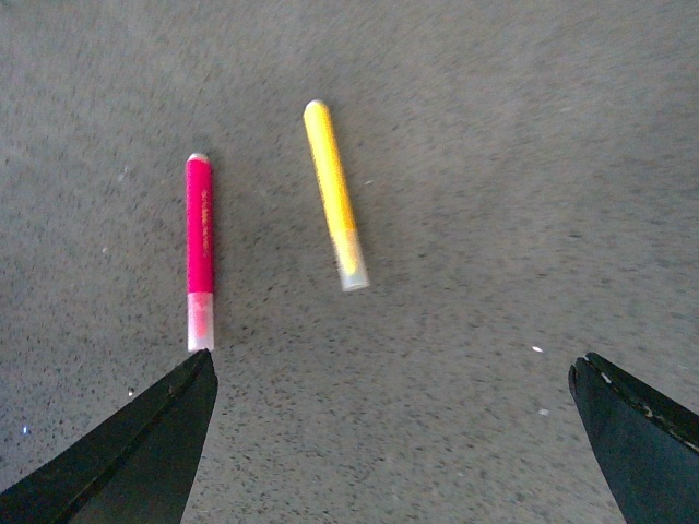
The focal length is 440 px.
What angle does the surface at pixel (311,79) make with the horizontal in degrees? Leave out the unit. 0
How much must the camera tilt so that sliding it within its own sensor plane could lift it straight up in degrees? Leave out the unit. 70
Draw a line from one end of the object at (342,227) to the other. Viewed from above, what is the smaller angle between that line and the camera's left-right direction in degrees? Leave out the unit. 78
